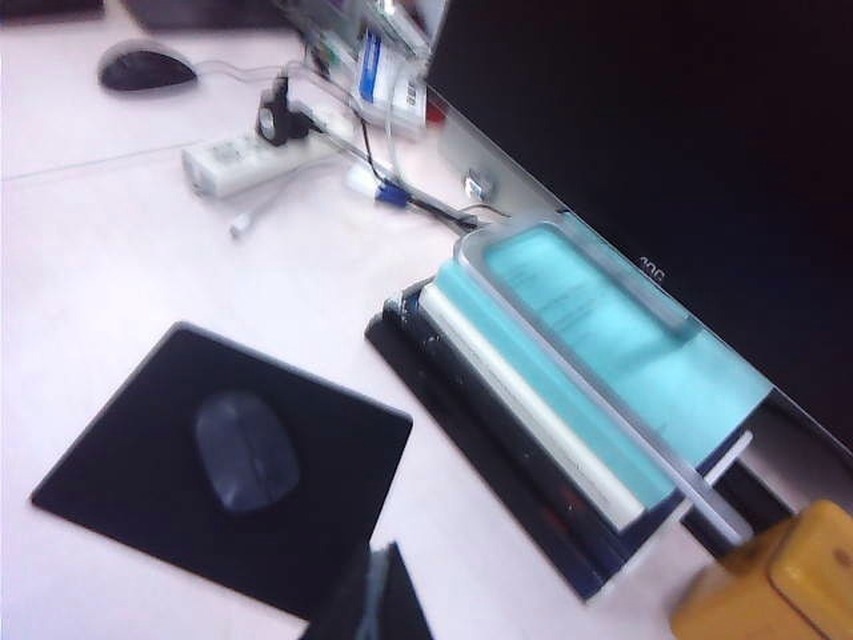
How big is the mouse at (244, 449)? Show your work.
True span ≈ 9.3 cm
Endpoints: (219, 393), (269, 504)
Apparent span = sqrt((269 - 219)^2 + (504 - 393)^2) = 122 px
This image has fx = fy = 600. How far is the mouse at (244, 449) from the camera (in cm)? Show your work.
Distance = focal length * true span / apparent span = 600 * 9.3 / 122 = 45.7 cm
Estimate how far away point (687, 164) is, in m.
0.39
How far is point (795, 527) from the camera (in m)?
0.41
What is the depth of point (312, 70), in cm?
87.9
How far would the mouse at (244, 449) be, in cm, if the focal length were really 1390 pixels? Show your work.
Distance = focal length * true span / apparent span = 1390 * 9.3 / 122 = 106.0 cm
